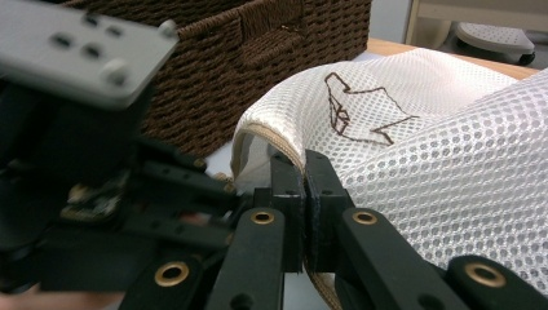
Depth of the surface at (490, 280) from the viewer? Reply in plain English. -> The surface at (490, 280) is at a depth of 66 millimeters.
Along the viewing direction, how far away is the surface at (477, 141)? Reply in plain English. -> From the lens, the surface at (477, 141) is about 124 millimeters away.
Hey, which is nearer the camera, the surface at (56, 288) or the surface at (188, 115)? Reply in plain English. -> Of the surface at (56, 288) and the surface at (188, 115), the camera is closer to the surface at (56, 288).
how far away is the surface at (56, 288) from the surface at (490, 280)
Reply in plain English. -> The direct distance between the surface at (490, 280) and the surface at (56, 288) works out to 107 millimeters.
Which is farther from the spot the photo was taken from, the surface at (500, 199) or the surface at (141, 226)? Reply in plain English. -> In terms of distance to the camera, between the surface at (500, 199) and the surface at (141, 226) the larger belongs to the surface at (500, 199).
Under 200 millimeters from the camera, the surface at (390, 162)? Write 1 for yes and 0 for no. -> 1
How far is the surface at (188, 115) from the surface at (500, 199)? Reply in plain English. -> The surface at (188, 115) and the surface at (500, 199) are 224 millimeters apart.
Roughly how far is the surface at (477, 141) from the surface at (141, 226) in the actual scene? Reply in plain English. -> From the surface at (477, 141) to the surface at (141, 226) it is 146 millimeters.
